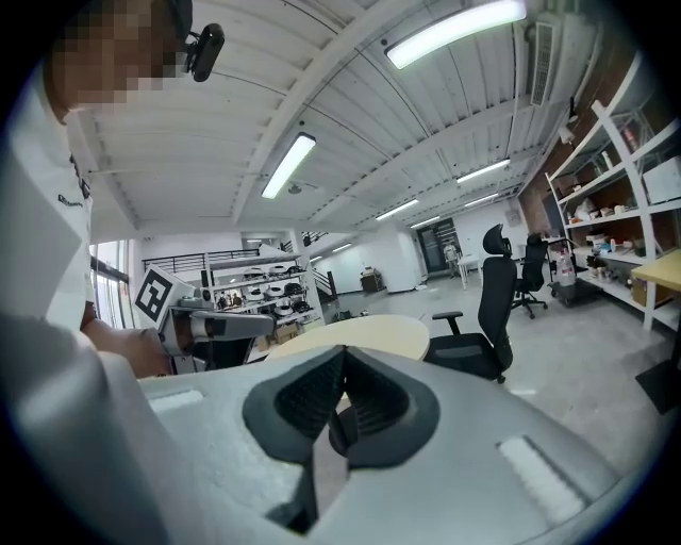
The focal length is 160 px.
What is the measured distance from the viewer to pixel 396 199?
3947 mm

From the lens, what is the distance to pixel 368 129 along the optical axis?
1620 millimetres

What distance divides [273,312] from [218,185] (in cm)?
231.9

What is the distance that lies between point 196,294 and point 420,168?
3639 millimetres

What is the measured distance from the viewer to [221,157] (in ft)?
4.520

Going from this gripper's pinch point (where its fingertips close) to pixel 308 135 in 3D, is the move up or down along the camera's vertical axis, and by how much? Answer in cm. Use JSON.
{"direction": "up", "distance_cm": 132.7}

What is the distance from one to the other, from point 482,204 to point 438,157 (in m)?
3.370

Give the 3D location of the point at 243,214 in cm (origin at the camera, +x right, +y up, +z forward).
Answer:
(-204.6, 112.7, 277.9)

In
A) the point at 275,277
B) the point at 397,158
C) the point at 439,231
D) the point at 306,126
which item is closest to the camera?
the point at 306,126

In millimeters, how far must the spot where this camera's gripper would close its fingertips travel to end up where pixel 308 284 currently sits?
3362

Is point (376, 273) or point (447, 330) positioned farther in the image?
point (376, 273)

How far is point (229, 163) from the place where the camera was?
1.514 m

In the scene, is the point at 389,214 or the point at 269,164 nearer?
the point at 269,164

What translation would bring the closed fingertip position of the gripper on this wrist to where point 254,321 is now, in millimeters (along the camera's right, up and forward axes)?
(-106, -9, 72)

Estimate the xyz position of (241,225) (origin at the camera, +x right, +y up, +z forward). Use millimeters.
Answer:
(-2104, 922, 2819)

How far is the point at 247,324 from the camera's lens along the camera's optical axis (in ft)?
0.564

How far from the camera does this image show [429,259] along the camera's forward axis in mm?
5186

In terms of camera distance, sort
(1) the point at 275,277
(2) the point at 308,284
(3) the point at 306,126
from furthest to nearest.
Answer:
(2) the point at 308,284 > (1) the point at 275,277 > (3) the point at 306,126

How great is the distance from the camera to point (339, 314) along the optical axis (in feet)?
12.809

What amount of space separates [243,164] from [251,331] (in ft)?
7.800

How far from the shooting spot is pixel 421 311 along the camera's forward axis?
3.192 metres

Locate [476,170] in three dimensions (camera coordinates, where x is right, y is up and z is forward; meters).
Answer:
(2.495, 1.937, 2.305)

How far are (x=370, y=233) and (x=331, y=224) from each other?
4.821 ft

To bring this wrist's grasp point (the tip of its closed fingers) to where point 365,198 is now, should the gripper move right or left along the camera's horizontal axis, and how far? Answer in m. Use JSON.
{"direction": "right", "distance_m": 0.446}

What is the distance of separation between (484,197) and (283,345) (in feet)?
20.232

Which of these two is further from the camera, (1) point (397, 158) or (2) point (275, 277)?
(2) point (275, 277)

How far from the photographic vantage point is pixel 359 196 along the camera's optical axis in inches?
130.72
